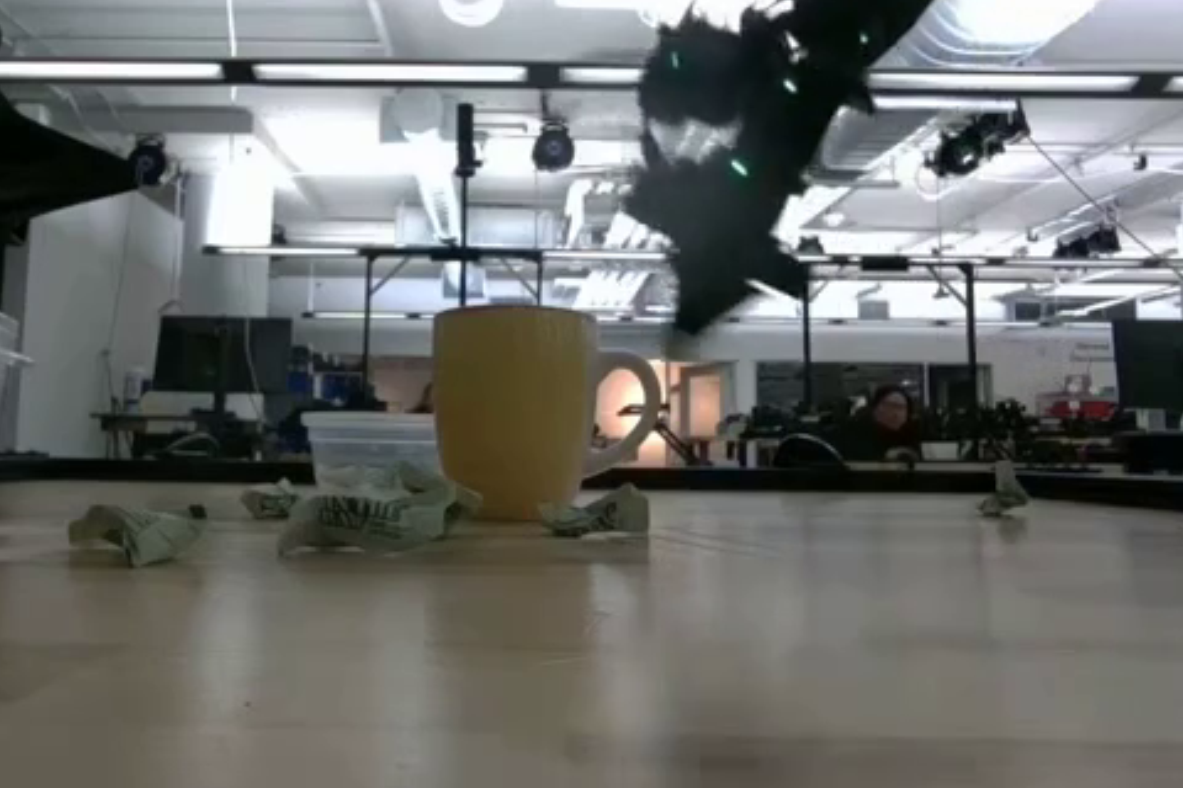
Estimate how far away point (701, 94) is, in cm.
55.5
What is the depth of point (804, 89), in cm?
51.7
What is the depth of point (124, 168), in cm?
41.8
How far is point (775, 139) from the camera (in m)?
0.525
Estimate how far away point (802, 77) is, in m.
0.517
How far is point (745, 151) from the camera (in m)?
0.534
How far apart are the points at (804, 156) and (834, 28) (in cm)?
7.8
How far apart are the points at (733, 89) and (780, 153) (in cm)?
6.0
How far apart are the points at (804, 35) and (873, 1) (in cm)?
4.3
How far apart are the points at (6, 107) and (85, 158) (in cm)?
4.0
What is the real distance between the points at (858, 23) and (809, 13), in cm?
3.1
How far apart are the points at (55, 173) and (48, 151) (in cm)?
1.1
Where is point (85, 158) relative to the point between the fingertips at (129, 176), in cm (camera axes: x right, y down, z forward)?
-1.4, -0.4, -1.9
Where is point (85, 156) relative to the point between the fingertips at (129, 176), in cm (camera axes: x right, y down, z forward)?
-1.4, -0.5, -1.9
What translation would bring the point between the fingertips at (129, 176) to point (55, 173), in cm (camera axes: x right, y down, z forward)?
-2.5, 0.5, -2.7
